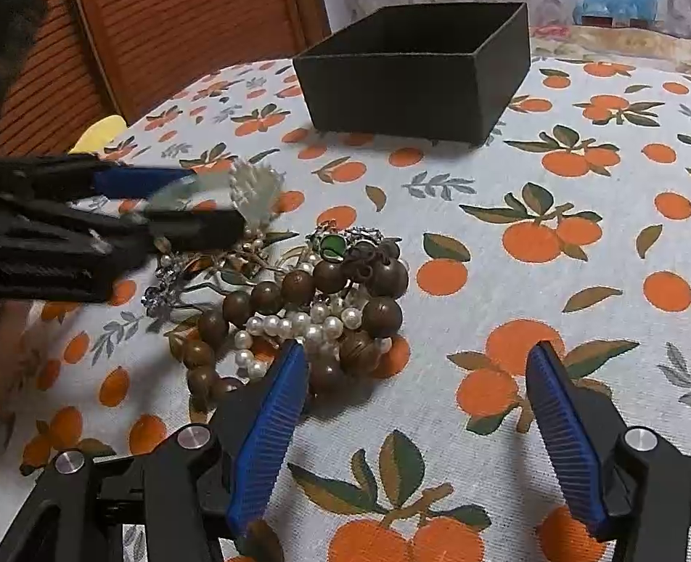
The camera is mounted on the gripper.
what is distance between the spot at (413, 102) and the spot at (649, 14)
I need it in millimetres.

approx. 1891 mm

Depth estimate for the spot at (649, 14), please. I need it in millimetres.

approx. 1301 mm

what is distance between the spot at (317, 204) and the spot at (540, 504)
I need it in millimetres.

approx. 185 mm

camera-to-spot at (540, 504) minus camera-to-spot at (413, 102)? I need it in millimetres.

approx. -137 mm

